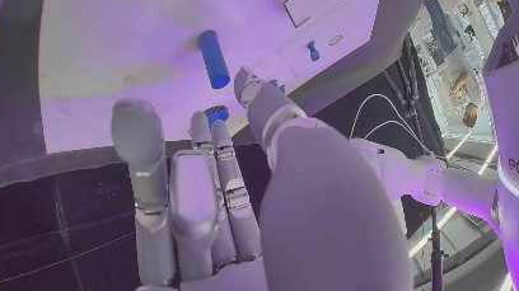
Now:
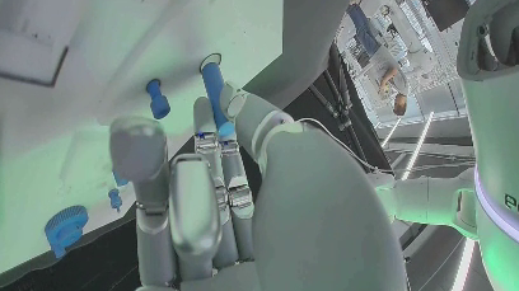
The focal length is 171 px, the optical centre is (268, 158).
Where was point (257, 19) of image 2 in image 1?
[360, 20]
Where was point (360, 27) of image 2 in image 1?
[437, 22]
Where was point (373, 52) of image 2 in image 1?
[448, 52]
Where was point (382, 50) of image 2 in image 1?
[458, 51]
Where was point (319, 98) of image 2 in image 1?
[390, 84]
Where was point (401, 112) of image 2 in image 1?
[470, 123]
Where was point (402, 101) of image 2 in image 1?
[473, 111]
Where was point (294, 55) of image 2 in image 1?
[376, 43]
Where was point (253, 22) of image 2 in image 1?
[358, 21]
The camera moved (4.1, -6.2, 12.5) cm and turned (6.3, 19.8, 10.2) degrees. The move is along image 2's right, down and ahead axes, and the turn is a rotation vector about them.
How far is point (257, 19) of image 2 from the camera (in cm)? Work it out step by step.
In image 1: (360, 20)
Lens distortion: too large to triangulate
Depth ≈ 13.2 cm
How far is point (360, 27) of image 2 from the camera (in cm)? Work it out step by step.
In image 1: (437, 22)
Lens distortion: too large to triangulate
Depth ≈ 193.4 cm
